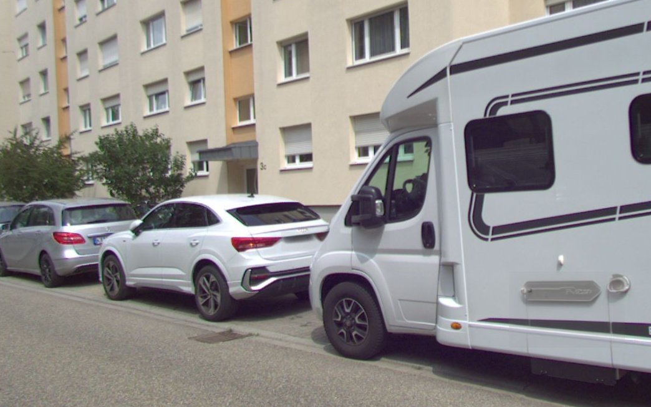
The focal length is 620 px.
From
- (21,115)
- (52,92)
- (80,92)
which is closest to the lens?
(80,92)

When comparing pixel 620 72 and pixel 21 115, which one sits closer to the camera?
pixel 620 72

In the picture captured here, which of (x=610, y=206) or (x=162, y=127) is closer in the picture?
(x=610, y=206)

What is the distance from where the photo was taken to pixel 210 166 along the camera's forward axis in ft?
79.9

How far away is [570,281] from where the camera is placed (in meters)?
4.09

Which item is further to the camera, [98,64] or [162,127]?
[98,64]

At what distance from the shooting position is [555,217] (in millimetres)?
4176

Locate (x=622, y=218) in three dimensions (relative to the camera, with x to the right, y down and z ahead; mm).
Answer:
(1918, 95, 3843)

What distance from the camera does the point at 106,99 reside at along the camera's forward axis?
31.9 m

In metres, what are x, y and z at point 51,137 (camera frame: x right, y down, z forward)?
(-15.98, -3.81, 38.40)

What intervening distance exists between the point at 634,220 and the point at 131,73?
28.6 meters

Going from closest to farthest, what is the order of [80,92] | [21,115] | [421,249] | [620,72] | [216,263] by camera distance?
[620,72] < [421,249] < [216,263] < [80,92] < [21,115]

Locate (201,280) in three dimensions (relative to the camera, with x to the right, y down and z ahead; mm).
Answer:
(-1578, 970, 8271)

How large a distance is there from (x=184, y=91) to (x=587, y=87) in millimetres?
23338

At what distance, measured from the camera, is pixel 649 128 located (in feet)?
12.0

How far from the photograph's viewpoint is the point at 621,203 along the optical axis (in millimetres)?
3825

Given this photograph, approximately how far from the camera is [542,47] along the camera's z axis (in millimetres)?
4149

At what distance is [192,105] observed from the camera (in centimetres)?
2577

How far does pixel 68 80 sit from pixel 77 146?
145 inches

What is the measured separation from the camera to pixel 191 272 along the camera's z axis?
8.34 m

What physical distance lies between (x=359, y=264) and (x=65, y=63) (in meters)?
36.1

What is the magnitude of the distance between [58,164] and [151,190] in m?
9.39

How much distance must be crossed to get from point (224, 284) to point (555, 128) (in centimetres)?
495
